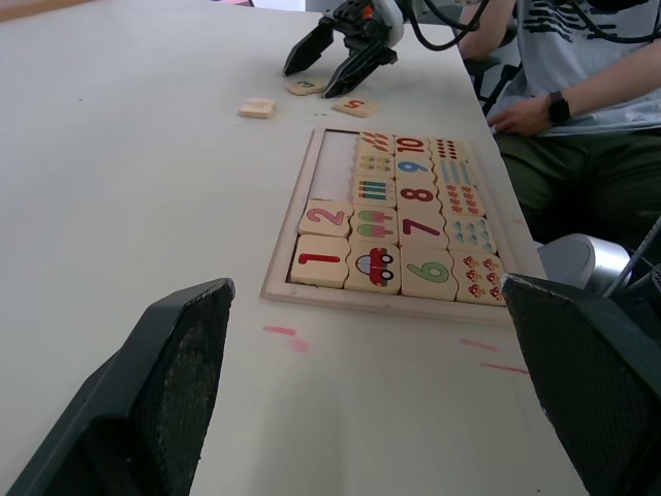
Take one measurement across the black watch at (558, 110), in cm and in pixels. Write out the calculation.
Actual span ≈ 6.5 cm
Endpoints: (554, 92), (561, 122)
Apparent span = √((561 - 554)² + (122 - 92)²) = 31 px
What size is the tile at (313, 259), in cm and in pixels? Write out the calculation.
Actual span ≈ 2.7 cm
Endpoints: (295, 258), (345, 263)
Apparent span = √((345 - 295)² + (263 - 258)²) = 50 px
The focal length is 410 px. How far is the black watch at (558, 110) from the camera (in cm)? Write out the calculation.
Distance from the camera = focal length × actual span / apparent span = 410 × 6.5 / 31 = 86.0 cm
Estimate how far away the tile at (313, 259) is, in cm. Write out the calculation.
Distance from the camera = focal length × actual span / apparent span = 410 × 2.7 / 50 = 22.1 cm
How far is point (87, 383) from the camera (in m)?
0.060
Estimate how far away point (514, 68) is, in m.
0.972
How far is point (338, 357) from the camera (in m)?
0.175
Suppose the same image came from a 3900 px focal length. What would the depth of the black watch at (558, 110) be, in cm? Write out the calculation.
Distance from the camera = focal length × actual span / apparent span = 3900 × 6.5 / 31 = 817.7 cm
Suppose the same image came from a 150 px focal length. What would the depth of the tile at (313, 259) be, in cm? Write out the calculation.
Distance from the camera = focal length × actual span / apparent span = 150 × 2.7 / 50 = 8.1 cm
